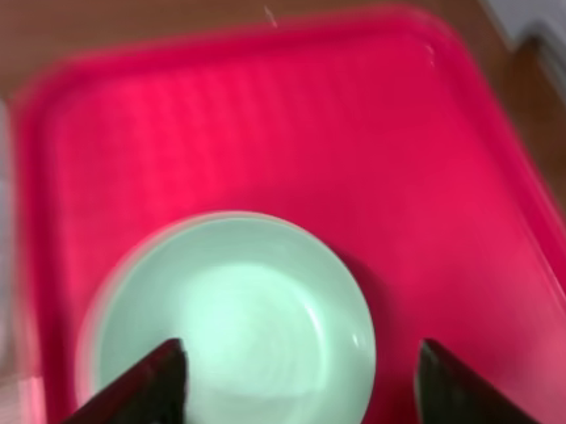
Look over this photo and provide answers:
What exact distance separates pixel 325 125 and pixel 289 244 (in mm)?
103

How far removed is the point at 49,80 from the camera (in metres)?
0.269

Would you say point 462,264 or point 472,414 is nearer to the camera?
point 472,414

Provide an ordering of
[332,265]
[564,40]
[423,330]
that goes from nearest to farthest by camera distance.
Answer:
1. [332,265]
2. [423,330]
3. [564,40]

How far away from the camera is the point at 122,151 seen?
10.40 inches

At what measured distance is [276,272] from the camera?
0.229 meters

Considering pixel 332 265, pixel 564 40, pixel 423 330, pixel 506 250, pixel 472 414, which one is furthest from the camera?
pixel 564 40

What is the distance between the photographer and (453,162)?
0.897 ft

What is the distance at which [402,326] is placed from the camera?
0.232m

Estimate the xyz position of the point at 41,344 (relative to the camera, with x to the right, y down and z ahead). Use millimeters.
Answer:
(-118, 65, 213)

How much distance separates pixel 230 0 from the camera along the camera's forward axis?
32.1 cm

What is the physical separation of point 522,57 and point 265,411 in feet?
1.013

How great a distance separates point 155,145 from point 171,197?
0.037m

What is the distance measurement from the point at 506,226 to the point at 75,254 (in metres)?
0.254

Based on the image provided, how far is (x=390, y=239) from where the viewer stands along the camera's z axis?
251 mm

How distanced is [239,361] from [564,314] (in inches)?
7.36

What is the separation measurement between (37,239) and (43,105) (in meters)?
0.088

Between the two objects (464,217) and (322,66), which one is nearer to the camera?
(464,217)

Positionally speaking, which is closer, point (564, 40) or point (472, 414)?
point (472, 414)

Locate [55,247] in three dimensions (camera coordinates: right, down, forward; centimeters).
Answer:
(-12.4, 1.9, 24.0)

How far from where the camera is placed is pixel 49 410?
0.202 meters

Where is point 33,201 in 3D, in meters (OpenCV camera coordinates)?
(-0.137, -0.006, 0.242)

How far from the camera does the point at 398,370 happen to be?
0.731 feet
